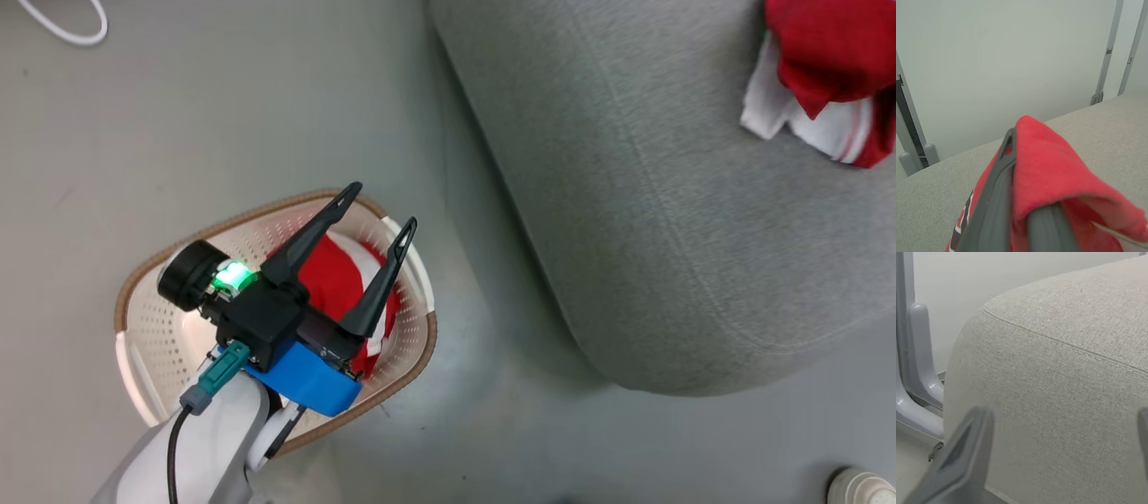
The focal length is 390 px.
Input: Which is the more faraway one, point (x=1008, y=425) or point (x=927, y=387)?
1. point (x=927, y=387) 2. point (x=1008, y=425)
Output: 1
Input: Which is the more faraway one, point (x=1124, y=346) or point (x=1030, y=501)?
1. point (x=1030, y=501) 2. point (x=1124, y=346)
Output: 1
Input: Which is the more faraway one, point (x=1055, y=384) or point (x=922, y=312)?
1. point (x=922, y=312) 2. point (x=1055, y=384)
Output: 1
